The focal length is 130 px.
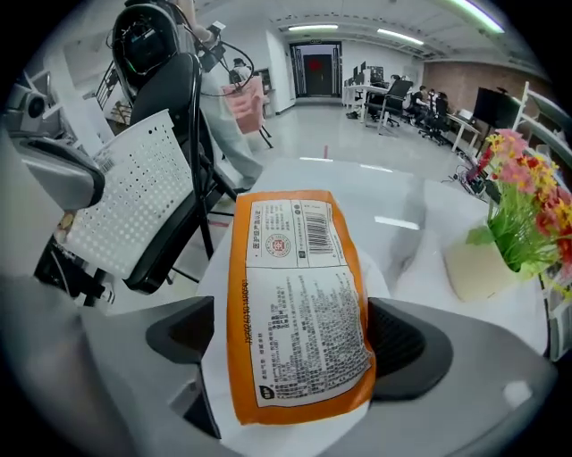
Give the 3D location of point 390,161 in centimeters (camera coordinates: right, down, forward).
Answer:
(106.0, -73.1, 108.6)

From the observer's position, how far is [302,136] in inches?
63.90

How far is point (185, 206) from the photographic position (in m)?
0.293

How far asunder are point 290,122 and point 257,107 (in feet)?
4.607

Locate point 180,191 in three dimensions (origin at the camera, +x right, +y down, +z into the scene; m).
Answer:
(-0.267, -0.105, 0.285)

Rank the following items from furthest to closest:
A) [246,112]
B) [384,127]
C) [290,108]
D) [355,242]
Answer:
[290,108], [384,127], [246,112], [355,242]

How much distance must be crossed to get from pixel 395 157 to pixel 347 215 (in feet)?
5.458

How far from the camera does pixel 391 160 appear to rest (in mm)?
1095

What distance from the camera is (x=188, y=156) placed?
0.287 meters

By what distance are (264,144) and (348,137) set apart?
111.6 centimetres

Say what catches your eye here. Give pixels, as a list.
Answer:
- packet (299, 303)

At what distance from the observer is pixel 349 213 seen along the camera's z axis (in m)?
0.189

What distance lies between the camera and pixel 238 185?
3.485ft

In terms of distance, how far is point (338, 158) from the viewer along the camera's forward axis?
45.08 inches

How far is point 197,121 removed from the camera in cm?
21.3

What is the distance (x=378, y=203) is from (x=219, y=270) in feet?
0.850

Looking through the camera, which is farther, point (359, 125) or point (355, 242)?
point (359, 125)

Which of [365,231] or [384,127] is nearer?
[365,231]
